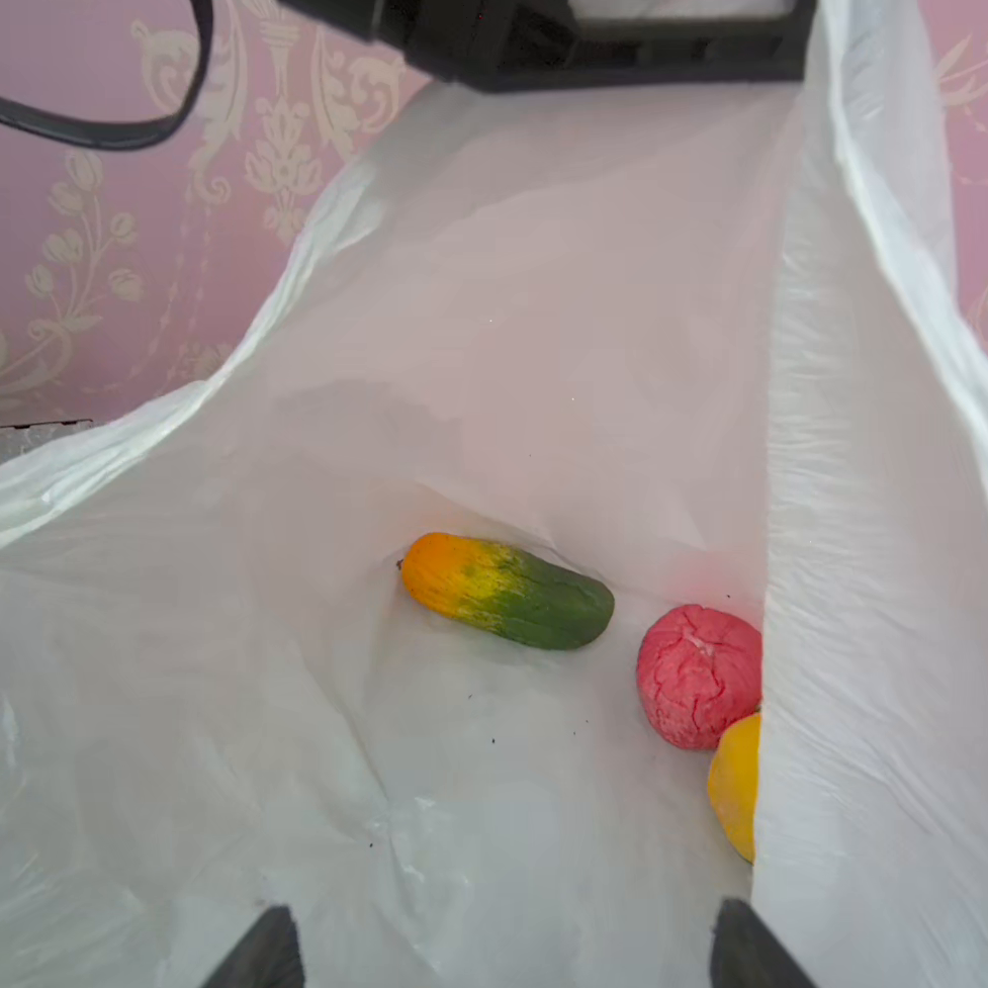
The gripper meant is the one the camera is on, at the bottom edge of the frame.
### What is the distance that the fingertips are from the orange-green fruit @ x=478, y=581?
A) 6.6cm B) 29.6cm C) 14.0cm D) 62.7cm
B

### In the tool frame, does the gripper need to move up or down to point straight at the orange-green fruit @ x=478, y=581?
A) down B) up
A

